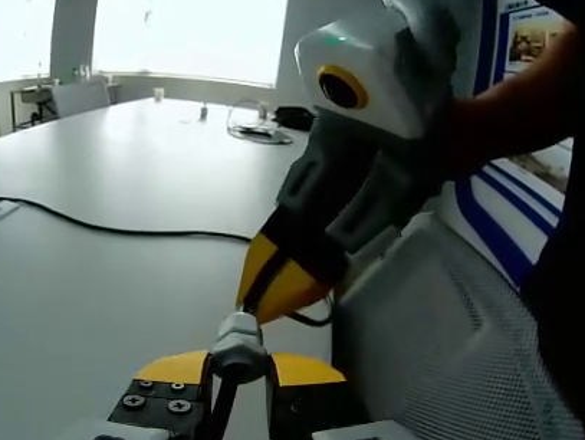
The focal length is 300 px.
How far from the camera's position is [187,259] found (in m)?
0.402

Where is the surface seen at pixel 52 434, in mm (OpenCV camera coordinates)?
(-182, 180, 140)

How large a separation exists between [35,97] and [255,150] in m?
2.898

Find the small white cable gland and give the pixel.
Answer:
(236, 344)

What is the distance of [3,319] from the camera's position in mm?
207

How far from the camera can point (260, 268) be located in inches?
7.01

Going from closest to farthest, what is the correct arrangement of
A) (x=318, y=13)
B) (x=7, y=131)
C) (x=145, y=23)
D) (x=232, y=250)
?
(x=232, y=250), (x=318, y=13), (x=145, y=23), (x=7, y=131)

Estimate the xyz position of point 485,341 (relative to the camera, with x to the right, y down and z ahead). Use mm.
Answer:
(165, 98, 202)

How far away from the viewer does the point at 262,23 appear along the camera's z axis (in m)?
2.108

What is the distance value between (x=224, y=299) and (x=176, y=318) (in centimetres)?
6.7

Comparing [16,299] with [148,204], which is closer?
[16,299]

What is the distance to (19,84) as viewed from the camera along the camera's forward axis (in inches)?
92.32

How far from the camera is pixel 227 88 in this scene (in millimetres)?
2318

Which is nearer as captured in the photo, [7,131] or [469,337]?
[469,337]

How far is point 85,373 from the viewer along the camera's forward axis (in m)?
0.207

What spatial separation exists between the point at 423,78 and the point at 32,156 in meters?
0.941

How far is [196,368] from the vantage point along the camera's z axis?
0.091 m

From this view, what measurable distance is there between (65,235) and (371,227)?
44.5cm
